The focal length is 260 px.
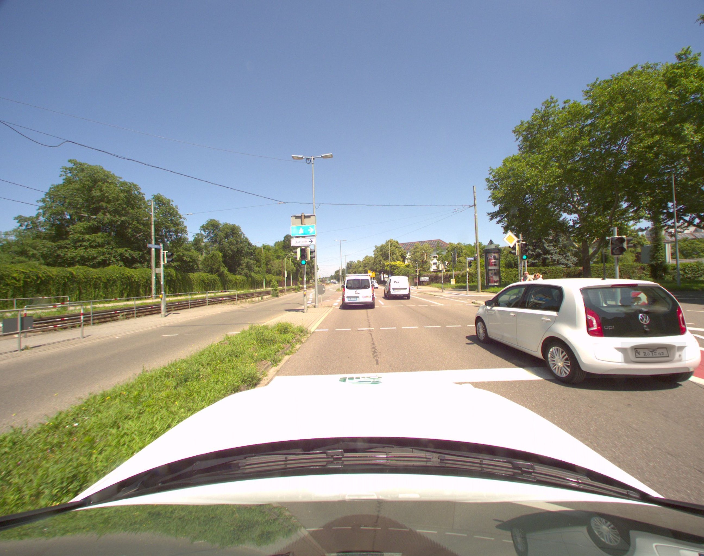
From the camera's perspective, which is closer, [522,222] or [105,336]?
[105,336]

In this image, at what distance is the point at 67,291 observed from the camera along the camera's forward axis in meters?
20.2

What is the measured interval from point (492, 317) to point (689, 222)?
3777 centimetres

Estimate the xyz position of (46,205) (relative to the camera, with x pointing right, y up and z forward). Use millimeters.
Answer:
(-34789, 7808, 29475)

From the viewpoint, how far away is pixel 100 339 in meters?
8.06

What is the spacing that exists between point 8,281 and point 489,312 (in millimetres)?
27195

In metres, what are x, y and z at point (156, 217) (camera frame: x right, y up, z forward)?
(-21.26, 6.17, 27.86)

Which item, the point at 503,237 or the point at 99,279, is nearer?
the point at 503,237

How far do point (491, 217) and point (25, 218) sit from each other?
5261 centimetres

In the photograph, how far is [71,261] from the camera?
3093cm

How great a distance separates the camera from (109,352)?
630cm

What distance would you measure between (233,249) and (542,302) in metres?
54.3

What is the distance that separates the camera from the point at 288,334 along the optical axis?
642cm

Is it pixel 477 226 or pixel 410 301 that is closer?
pixel 410 301

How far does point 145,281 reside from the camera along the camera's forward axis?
91.0 ft

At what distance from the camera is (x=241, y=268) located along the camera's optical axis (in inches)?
2152

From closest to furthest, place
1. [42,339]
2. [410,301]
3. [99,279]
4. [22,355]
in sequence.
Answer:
[22,355], [42,339], [410,301], [99,279]

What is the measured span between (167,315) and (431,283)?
42.2 meters

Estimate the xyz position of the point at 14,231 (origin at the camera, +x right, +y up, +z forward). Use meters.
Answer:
(-73.26, 9.38, 56.37)

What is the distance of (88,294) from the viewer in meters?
21.7

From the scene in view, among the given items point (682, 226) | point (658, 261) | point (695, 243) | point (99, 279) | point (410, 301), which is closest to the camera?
point (410, 301)

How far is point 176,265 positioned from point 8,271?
2054cm

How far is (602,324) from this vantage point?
328 centimetres
